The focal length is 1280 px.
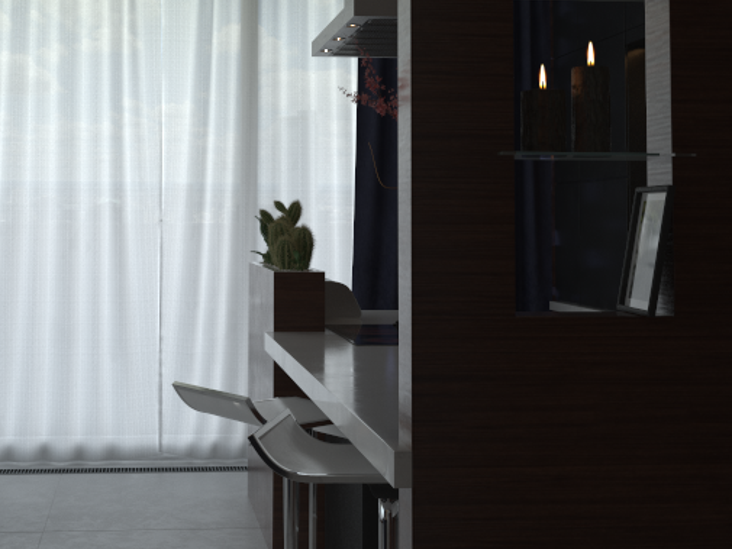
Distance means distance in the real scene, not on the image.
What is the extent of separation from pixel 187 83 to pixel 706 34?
4.13m

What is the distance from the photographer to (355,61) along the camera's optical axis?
6.18 m

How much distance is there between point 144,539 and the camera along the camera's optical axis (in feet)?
15.2

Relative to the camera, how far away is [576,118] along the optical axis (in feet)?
7.30

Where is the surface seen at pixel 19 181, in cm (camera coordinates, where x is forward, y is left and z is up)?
(590, 163, 43)

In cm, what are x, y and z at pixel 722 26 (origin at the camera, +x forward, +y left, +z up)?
(223, -61, 43)

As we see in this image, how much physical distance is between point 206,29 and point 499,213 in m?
4.06

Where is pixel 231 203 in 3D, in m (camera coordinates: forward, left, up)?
(6.13, 0.65, 0.34)

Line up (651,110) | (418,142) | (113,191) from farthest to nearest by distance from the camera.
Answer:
(113,191)
(651,110)
(418,142)

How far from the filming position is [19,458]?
5951 mm

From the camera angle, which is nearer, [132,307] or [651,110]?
[651,110]

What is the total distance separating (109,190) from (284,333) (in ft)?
6.67

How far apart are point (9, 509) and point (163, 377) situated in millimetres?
1182

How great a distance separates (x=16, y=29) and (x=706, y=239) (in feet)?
14.3

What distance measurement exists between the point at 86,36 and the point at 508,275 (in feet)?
14.0

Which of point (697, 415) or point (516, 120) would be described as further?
point (516, 120)

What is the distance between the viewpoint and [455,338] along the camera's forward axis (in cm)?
217

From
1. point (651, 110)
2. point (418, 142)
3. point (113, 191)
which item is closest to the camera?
point (418, 142)

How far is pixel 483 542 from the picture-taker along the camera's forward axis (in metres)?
2.19

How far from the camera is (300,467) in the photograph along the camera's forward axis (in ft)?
8.76

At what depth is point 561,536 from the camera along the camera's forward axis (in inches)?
87.1

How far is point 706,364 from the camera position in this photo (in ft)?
7.37
